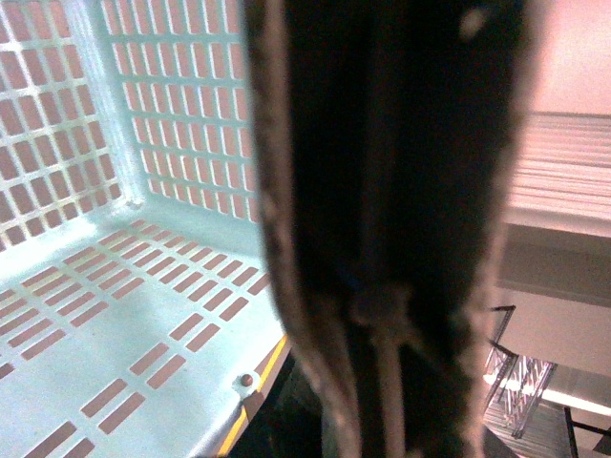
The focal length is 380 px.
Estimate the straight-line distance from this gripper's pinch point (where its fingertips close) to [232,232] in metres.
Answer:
0.216

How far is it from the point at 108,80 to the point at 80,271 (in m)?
0.145

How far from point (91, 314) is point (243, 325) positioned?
101mm

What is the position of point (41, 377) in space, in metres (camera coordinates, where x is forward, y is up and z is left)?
(0.208, -0.079, 0.145)

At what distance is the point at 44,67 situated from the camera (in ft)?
0.852

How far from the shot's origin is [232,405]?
195 mm

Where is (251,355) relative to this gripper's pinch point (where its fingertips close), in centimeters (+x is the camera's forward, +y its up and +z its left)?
(11.6, -4.8, 3.9)

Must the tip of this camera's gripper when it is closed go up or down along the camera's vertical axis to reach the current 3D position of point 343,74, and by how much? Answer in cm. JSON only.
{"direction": "up", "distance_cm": 4.6}

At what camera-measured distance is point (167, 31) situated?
252mm

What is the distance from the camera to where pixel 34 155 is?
0.271m

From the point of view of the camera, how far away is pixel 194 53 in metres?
0.253

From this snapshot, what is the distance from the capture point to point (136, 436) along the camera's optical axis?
181 millimetres

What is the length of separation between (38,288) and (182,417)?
157 millimetres

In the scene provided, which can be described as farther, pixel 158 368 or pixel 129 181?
pixel 129 181

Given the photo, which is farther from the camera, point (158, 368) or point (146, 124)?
point (146, 124)

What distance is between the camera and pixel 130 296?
0.257 m

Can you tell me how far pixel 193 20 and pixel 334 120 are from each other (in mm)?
230

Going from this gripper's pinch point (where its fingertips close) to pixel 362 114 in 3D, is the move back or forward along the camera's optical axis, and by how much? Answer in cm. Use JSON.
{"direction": "back", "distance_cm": 4.2}

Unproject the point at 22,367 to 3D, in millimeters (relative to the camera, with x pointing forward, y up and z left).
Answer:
(213, -76, 160)

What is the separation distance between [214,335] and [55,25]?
0.771 feet

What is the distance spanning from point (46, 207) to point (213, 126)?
14.3cm

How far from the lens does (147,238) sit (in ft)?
1.009

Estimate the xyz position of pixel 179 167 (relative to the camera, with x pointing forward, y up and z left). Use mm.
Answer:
(307, 54, 102)

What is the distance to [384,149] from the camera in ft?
0.197
